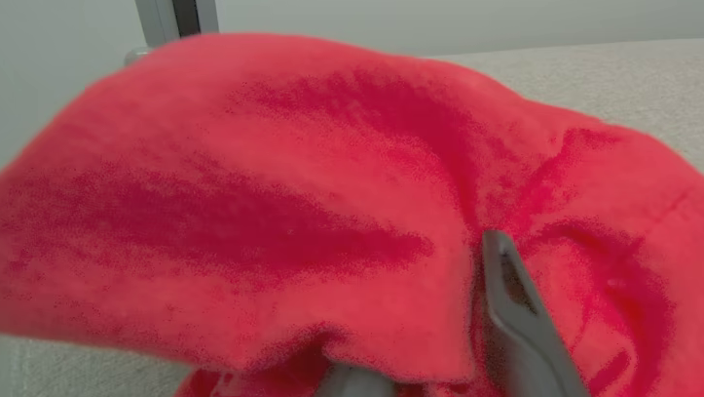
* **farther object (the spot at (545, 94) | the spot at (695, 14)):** The spot at (695, 14)
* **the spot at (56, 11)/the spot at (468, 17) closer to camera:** The spot at (56, 11)
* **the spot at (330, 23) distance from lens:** 60.5 centimeters
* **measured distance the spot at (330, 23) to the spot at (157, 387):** 51.7 centimeters
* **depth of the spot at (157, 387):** 16.8 centimeters
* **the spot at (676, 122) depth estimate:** 28.0 centimeters
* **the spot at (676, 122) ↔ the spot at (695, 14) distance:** 73.0 centimeters
